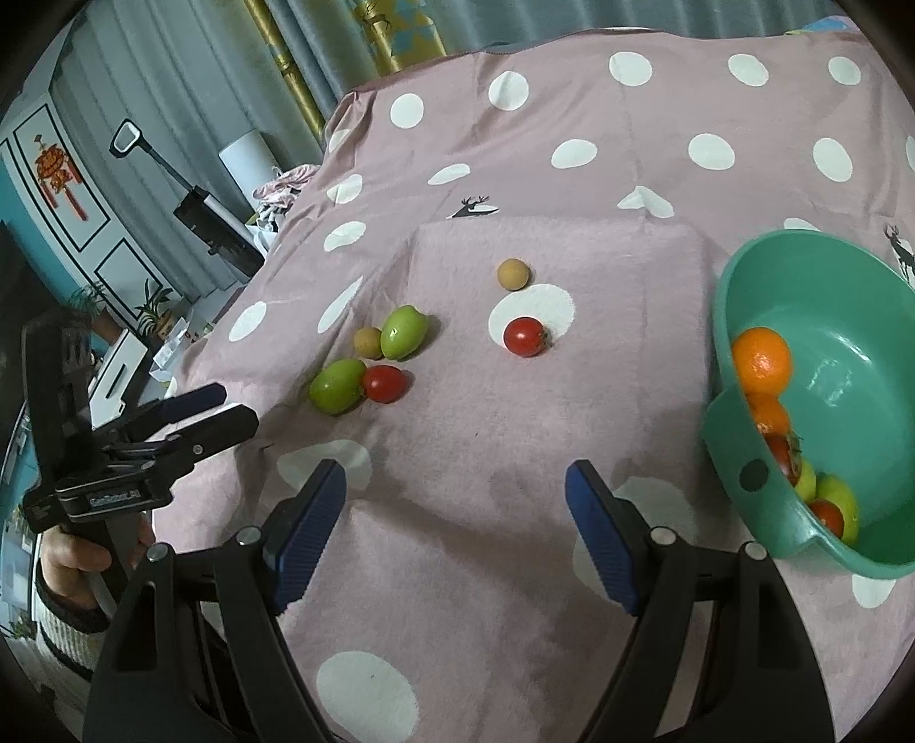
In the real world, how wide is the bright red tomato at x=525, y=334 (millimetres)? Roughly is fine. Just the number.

29

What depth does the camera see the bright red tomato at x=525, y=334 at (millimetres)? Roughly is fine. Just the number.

230

